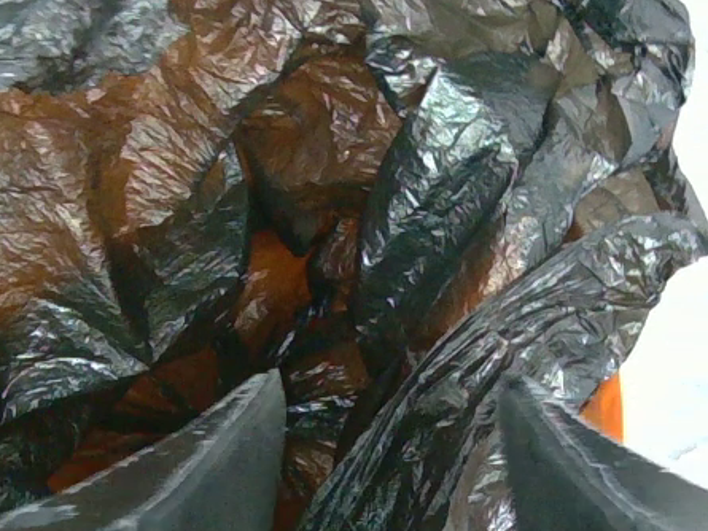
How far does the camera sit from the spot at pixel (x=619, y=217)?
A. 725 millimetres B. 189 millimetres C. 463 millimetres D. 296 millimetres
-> B.
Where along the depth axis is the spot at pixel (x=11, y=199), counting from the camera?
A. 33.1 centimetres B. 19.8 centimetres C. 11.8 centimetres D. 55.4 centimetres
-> B.
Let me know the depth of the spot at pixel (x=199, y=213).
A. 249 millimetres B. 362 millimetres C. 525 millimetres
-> A.
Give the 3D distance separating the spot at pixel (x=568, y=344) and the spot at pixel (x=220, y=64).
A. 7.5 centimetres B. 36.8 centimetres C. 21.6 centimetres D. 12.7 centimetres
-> D.
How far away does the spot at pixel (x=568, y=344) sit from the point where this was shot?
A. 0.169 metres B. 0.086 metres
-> A.
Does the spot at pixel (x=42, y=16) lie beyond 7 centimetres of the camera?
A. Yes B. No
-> A.
